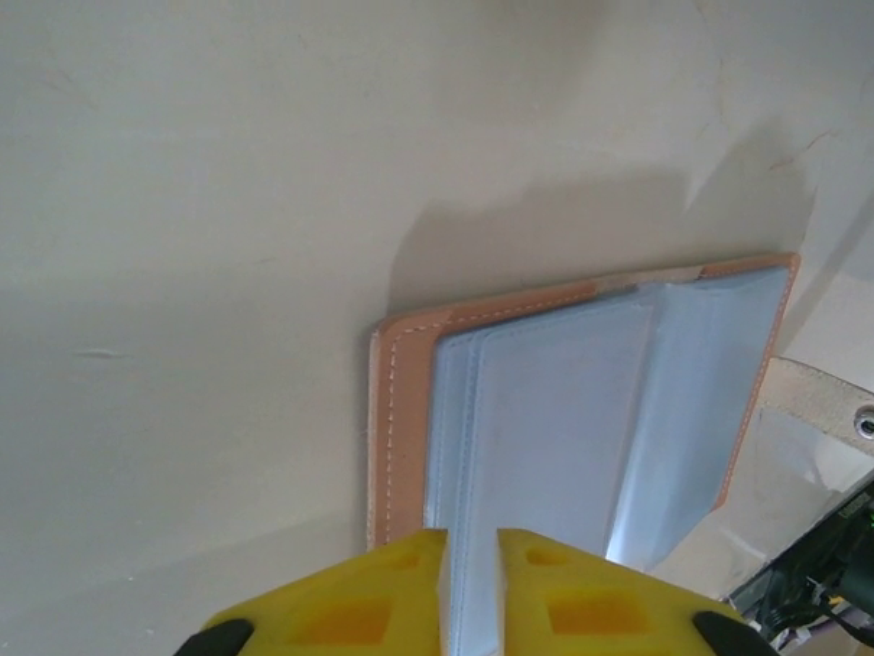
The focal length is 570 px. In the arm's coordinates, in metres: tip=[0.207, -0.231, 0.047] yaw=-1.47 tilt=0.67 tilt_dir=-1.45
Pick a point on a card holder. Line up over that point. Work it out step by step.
Card holder: pixel (578, 418)
Spot straight below the gripper: (386, 477)
Gap right in the image ≈ 0.050 m
Gap up in the image ≈ -0.003 m
Image right, in the arm's axes = (cos(yaw), sin(yaw)) = (cos(-1.47), sin(-1.47)) = (0.101, -0.995)
Image up, in the arm's axes = (-sin(yaw), cos(yaw)) = (0.995, 0.101)
Move = gap right × image right + gap up × image up = 0.050 × (0.101, -0.995) + (-0.003) × (0.995, 0.101) = (0.002, -0.050) m
New position = tip + move = (0.207, -0.231) + (0.002, -0.050) = (0.209, -0.281) m
Distance to move = √(0.002² + (-0.050)²) = 0.050 m
Lined up already (within 0.02 m)? 0.050 ≥ 0.02, so no
